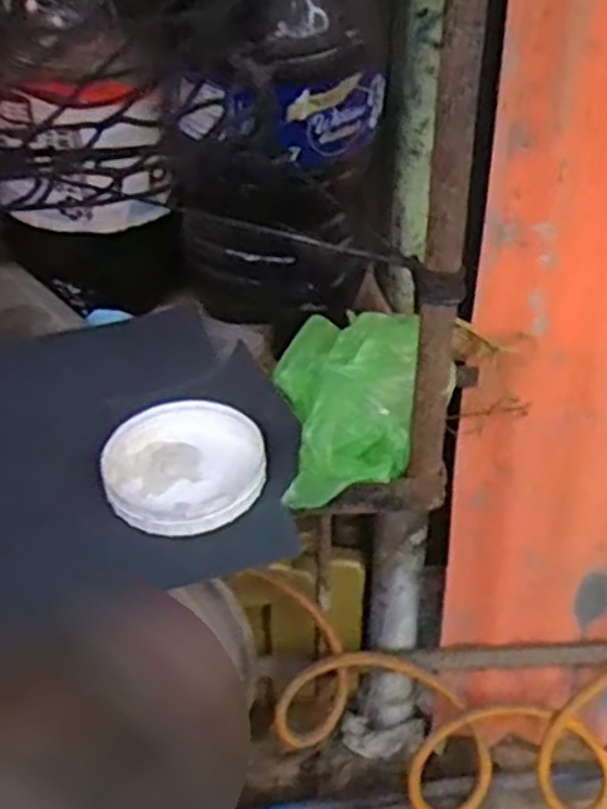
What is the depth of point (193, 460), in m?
0.516
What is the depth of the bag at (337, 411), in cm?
56.4
